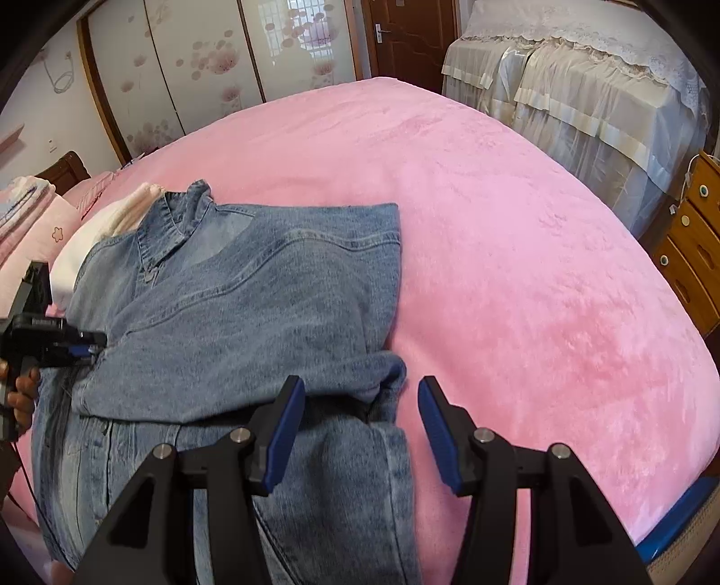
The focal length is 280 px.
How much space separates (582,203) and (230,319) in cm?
44.7

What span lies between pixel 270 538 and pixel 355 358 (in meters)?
0.129

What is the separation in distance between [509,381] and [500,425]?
0.032 m

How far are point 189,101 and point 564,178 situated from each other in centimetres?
235.6

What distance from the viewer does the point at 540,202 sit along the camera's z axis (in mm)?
269

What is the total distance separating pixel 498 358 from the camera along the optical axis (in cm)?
17.5

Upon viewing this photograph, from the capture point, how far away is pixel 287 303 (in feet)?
0.676

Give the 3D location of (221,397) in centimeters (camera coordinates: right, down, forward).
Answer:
(-9.5, 6.0, 16.5)

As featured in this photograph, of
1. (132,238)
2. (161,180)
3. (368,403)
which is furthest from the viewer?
(161,180)

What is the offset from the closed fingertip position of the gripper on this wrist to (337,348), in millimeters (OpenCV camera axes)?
(-15, -12, 46)

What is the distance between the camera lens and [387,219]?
251mm

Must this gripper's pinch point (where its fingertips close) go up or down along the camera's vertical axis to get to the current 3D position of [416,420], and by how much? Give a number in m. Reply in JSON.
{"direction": "down", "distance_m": 0.033}

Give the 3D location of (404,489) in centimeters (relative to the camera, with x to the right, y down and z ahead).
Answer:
(2.2, 9.0, 11.6)

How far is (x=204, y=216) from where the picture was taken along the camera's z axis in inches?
13.40

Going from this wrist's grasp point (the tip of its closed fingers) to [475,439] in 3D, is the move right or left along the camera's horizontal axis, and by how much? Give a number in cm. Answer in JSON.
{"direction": "right", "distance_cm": 3.5}

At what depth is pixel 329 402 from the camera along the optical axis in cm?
16.1

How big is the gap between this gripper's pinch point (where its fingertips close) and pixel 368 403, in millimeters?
40

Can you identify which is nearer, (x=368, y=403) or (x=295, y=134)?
(x=368, y=403)

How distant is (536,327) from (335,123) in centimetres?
60.8

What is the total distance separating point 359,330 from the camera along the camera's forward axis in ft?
0.612

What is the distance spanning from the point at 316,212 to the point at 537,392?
264 mm

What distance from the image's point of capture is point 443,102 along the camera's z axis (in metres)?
0.576

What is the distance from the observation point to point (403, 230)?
0.259 m

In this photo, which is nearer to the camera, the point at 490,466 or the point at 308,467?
the point at 490,466

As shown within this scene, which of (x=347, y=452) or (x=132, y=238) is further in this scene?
(x=132, y=238)

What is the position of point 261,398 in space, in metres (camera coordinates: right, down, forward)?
(-0.061, 0.055, 0.158)

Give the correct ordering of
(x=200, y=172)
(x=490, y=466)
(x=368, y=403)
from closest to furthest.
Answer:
(x=490, y=466)
(x=368, y=403)
(x=200, y=172)
